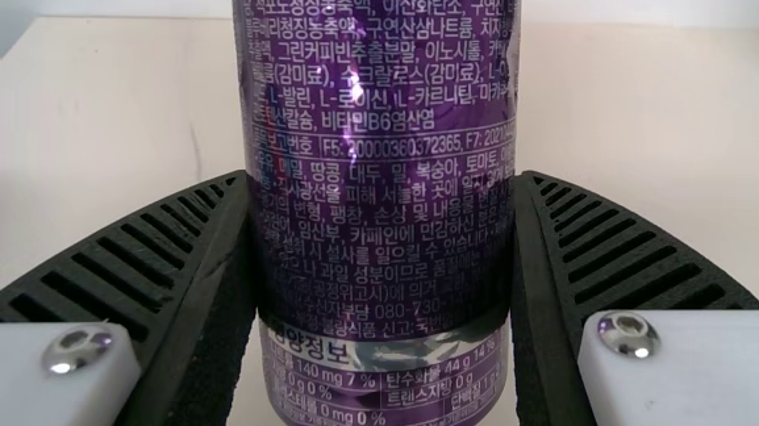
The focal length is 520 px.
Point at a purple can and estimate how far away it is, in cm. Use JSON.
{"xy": [382, 96], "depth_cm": 8.5}
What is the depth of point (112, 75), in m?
0.247
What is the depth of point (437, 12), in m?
0.084
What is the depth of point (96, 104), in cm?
23.2
